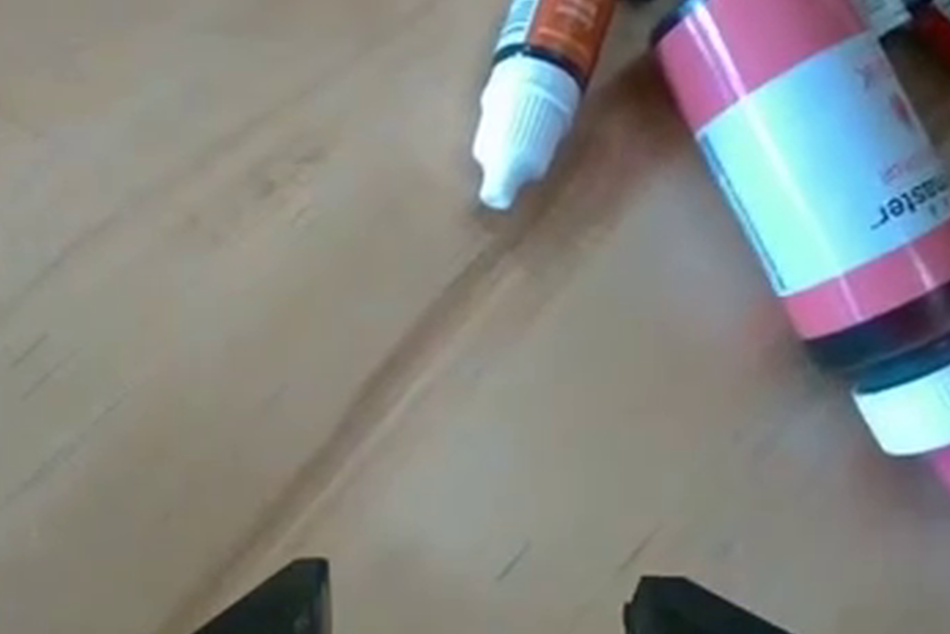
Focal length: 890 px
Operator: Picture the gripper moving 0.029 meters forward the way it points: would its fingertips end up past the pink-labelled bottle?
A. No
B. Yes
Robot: A. No
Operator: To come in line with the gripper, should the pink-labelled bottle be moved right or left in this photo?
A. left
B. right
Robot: A. left
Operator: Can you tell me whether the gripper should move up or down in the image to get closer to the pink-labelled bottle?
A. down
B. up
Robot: B. up
